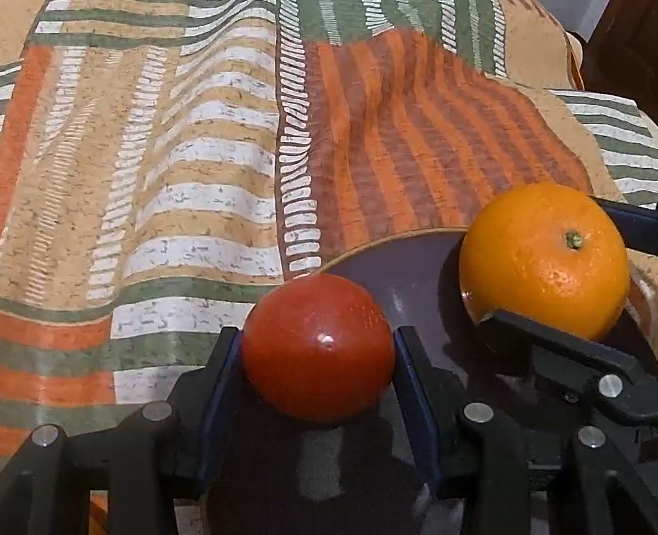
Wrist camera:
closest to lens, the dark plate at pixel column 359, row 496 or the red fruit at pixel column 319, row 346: the red fruit
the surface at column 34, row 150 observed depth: 16.9 cm
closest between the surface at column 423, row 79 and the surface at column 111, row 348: the surface at column 111, row 348
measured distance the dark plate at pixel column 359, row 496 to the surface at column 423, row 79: 23.7 cm
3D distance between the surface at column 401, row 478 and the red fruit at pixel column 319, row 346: 6.5 cm
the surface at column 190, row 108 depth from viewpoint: 17.3 cm
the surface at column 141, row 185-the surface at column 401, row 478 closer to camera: the surface at column 401, row 478
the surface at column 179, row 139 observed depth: 16.4 cm
